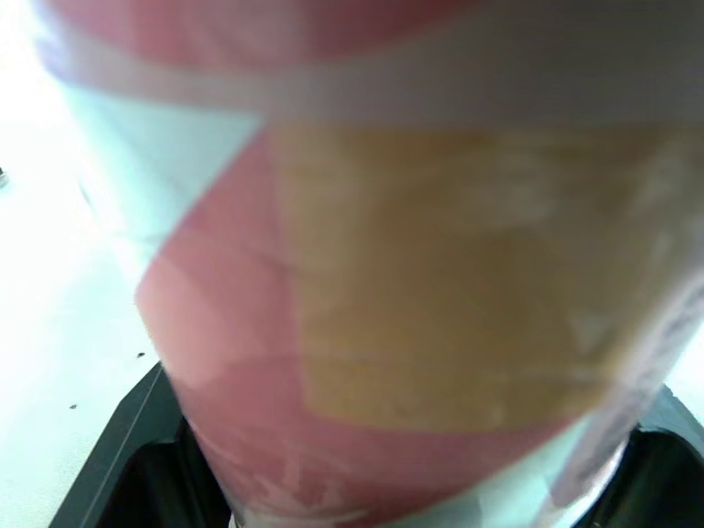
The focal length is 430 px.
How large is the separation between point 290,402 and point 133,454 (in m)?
0.021

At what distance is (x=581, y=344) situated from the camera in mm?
58

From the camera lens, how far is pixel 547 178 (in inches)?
1.97

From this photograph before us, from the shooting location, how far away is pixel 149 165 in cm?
6.4

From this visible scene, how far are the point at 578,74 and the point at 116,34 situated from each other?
61 mm

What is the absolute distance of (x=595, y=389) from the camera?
6.0cm

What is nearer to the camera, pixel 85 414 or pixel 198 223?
pixel 198 223

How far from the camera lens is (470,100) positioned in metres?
0.047

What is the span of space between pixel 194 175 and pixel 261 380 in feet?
0.095

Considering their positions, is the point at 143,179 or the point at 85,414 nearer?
the point at 143,179

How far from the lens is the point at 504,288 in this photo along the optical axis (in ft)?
0.171

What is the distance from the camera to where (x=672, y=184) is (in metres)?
0.055

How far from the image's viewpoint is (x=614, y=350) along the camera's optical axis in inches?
2.48

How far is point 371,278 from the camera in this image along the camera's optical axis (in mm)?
52

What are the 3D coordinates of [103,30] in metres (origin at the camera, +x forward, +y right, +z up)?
(0.062, -0.036, 0.034)

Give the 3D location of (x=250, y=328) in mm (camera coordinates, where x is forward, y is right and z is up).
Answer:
(57, -13, -8)

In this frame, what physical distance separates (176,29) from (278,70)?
0.051 feet

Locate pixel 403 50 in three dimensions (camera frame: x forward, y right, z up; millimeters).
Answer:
(46, 5, 23)

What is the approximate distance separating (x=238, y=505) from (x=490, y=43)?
0.070 meters

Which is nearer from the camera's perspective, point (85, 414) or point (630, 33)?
point (630, 33)
